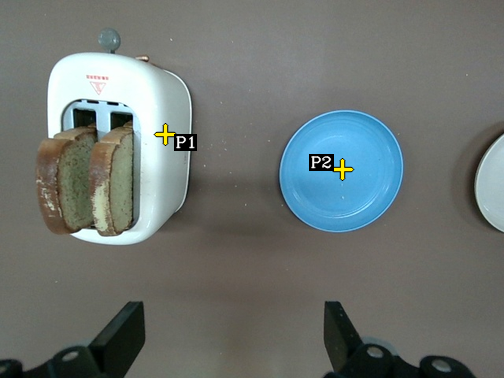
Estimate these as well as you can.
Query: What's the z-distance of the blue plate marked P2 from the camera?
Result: 505 millimetres
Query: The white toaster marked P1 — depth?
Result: 356 millimetres
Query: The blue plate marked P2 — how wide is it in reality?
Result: 200 millimetres
